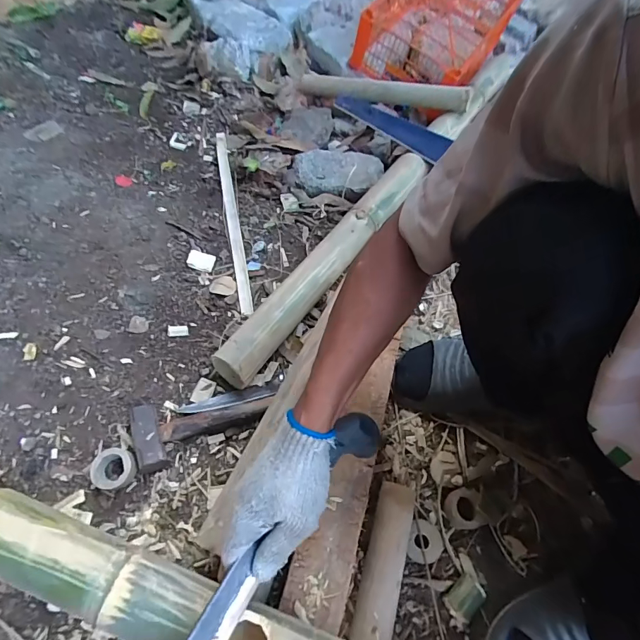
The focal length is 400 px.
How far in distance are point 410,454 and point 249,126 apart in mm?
770

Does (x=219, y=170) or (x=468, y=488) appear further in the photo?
(x=219, y=170)

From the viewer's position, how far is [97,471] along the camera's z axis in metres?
0.492

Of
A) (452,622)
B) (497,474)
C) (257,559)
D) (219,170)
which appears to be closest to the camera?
(257,559)

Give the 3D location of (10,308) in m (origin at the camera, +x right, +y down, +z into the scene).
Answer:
(-0.459, -0.018, 0.598)

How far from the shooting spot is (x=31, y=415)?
0.542 metres

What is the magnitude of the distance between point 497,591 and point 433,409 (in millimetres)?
224

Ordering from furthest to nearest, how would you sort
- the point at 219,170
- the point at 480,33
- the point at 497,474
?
the point at 480,33
the point at 219,170
the point at 497,474

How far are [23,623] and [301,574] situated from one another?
0.978 feet

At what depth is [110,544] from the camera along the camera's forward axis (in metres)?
0.396

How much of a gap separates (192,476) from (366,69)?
1.003 metres

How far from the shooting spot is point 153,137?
0.885m

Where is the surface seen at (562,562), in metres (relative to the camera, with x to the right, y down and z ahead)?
(0.296, 0.296, 0.496)

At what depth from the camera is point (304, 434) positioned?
367 mm

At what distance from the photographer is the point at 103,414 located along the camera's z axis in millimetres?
553

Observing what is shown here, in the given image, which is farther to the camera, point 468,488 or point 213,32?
point 213,32

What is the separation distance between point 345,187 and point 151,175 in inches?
15.63

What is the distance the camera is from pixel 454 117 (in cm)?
83.7

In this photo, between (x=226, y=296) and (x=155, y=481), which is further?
(x=226, y=296)

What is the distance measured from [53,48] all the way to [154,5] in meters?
0.442

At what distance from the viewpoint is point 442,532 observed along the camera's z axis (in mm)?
514

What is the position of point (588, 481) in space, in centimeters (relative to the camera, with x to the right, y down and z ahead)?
(36.8, 22.1, 55.4)

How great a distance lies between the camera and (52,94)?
0.893 m
